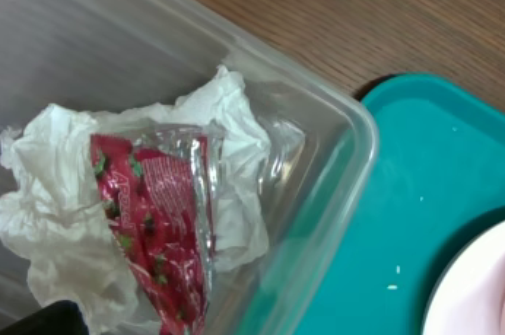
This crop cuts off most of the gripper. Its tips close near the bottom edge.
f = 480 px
What is the projected distance from the fingertips to the white napkin located at (51, 226) along the approach direction?
(A) 75 mm
(B) 245 mm
(C) 135 mm
(D) 443 mm
C
What distance is the red wrapper located at (155, 171) from the robot's fingertips?
(A) 164 mm
(B) 50 mm
(C) 91 mm
A
What's the horizontal offset of the white napkin located at (51, 226) from the tool tip in this view?
(A) right 137 mm
(B) left 137 mm
B
left or right of the gripper, the teal serving tray located at (469, 171)?
(A) right
(B) left
A
